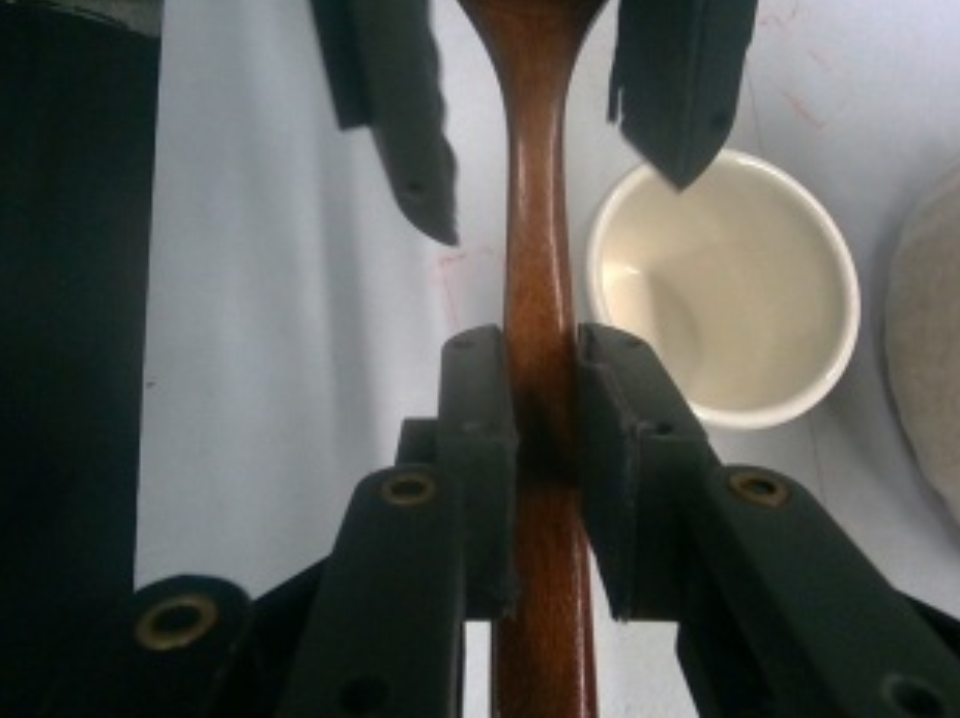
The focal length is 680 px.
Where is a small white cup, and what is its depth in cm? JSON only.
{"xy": [722, 275], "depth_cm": 18.6}
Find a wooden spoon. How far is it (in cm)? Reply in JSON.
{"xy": [532, 10], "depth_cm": 9.0}
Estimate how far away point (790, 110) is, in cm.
24.3
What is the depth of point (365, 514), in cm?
6.6
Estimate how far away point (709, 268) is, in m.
0.19
